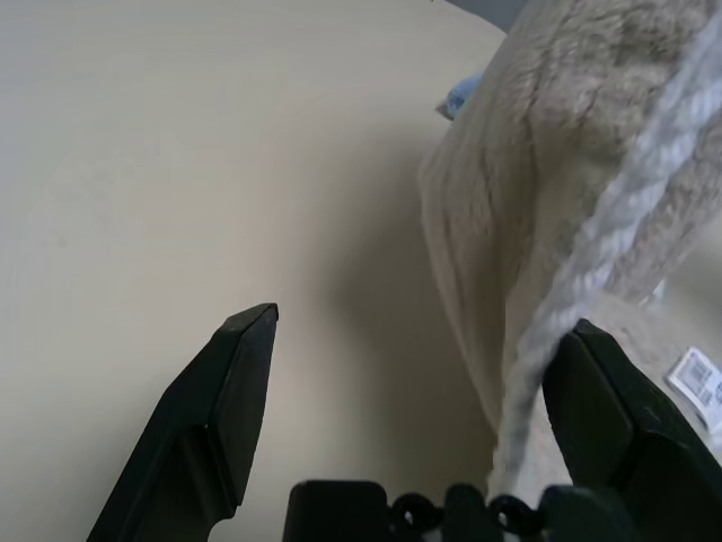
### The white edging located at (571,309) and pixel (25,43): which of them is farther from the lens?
Pixel (25,43)

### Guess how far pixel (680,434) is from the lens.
3 inches

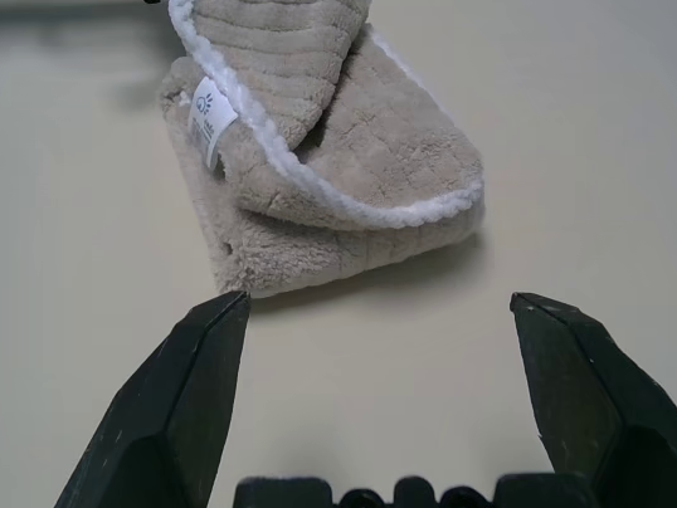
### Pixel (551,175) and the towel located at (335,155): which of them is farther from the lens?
Pixel (551,175)

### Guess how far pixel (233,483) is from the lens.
6 inches

